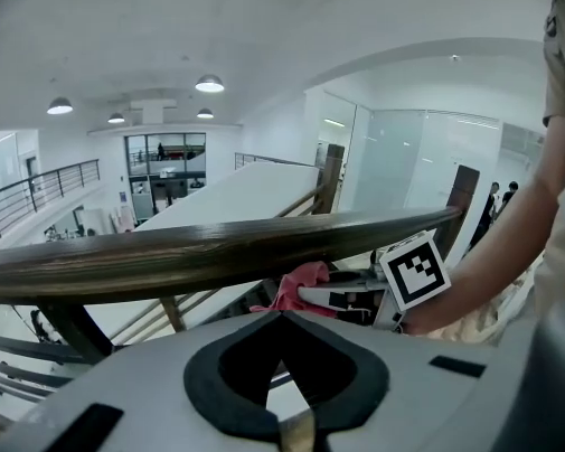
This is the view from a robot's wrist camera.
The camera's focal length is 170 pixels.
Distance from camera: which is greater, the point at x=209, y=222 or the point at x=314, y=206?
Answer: the point at x=314, y=206
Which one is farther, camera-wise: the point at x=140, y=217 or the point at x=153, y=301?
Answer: the point at x=140, y=217
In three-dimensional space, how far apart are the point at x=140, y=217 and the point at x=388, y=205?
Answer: roughly 9.53m
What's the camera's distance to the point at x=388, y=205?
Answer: roughly 3.27m
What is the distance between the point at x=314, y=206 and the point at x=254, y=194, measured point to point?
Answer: roughly 0.83m
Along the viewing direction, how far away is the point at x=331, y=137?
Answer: roughly 3.37m
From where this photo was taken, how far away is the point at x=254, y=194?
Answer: roughly 1.83m
